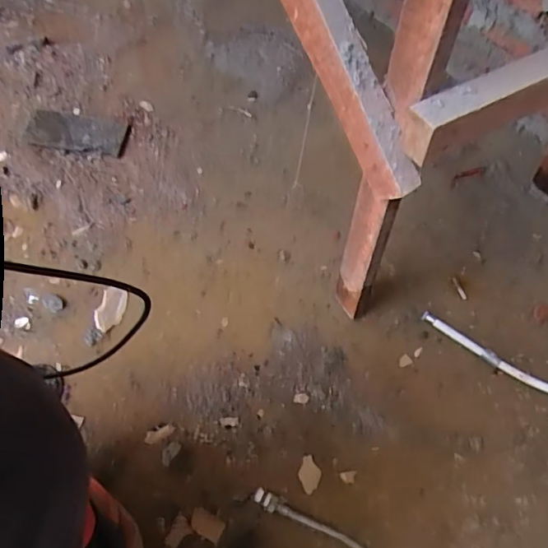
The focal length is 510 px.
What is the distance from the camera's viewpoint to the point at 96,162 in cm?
97.9

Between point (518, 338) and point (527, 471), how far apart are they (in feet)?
0.735

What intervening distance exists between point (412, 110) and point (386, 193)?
0.109 meters

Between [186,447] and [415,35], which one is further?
[186,447]

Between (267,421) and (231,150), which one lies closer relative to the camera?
(267,421)

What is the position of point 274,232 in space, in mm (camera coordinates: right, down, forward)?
(1, -78, 957)

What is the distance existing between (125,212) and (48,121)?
26.7 centimetres

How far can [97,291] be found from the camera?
0.855 meters

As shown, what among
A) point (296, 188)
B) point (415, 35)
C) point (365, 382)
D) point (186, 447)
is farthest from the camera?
point (296, 188)

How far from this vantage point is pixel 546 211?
1050 millimetres

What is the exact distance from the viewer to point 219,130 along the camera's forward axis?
1070 mm

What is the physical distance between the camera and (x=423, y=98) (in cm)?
54.1

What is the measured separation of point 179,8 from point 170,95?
0.273m

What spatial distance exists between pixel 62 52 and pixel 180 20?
0.287 meters

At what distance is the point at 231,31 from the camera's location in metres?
1.225

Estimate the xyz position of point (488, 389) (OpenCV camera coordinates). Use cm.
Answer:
(36.2, 19.5, 85.9)

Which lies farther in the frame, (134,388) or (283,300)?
(283,300)

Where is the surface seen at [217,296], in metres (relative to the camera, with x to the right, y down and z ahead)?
(-0.099, 0.040, 0.895)

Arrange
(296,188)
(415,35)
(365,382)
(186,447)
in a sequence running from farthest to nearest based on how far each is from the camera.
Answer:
(296,188), (365,382), (186,447), (415,35)

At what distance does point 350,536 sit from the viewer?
2.406ft

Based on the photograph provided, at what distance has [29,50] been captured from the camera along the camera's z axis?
43.21 inches

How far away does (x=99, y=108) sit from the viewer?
104.8cm

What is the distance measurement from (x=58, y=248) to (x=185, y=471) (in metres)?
0.444
